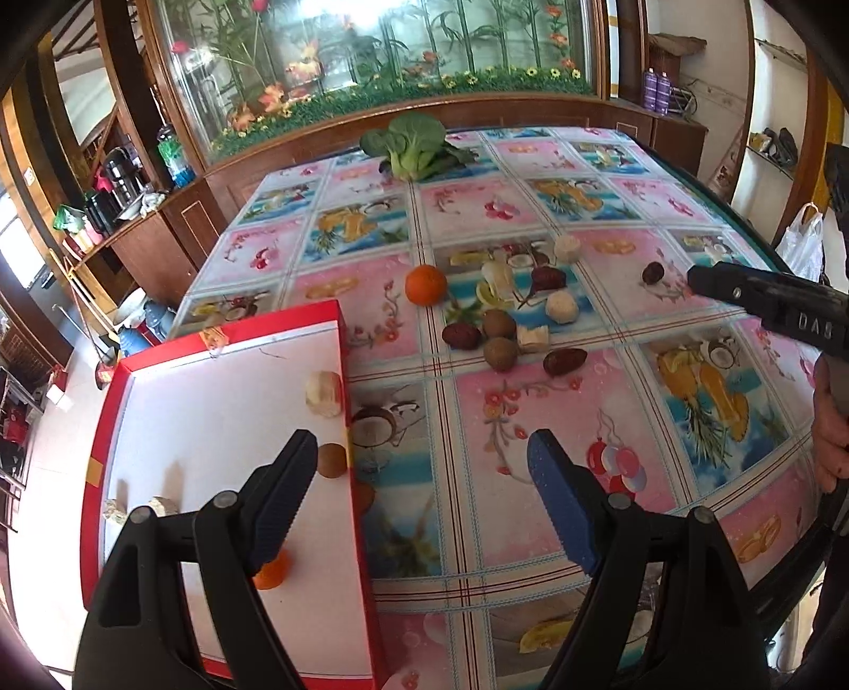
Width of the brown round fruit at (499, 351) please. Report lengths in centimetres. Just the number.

2.3

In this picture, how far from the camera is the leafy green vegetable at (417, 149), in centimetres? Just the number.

38.4

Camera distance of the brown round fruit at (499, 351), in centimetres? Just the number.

20.5

